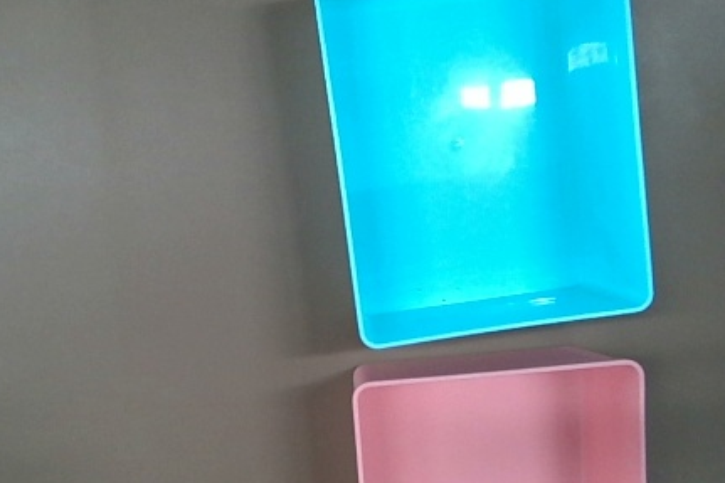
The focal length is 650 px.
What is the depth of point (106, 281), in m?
0.632
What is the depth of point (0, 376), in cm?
64.4
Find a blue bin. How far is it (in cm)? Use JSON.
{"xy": [480, 53], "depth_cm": 60.3}
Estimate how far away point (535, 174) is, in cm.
61.4
